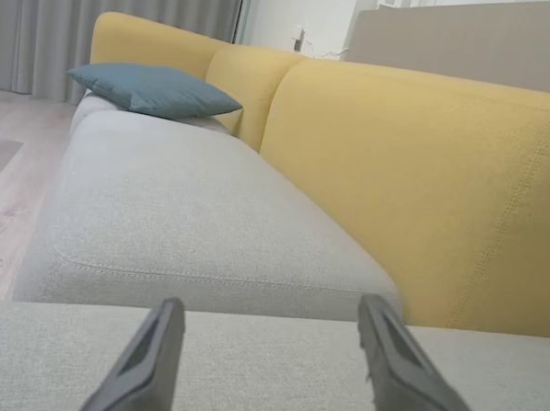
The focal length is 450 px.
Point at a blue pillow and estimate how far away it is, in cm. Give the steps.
Position in the image: (163, 92)
Endpoints: (69, 73), (240, 107)
Apparent span = √((240 − 69)² + (107 − 73)²) = 174 px
Physical span ≈ 64.8 cm
Depth = focal length × physical span / apparent span = 450 × 64.8 / 174 = 167.6 cm
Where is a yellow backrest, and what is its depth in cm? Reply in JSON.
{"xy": [483, 179], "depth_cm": 65.9}
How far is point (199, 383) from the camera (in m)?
0.325
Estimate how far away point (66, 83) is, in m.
3.229
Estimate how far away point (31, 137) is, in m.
2.200
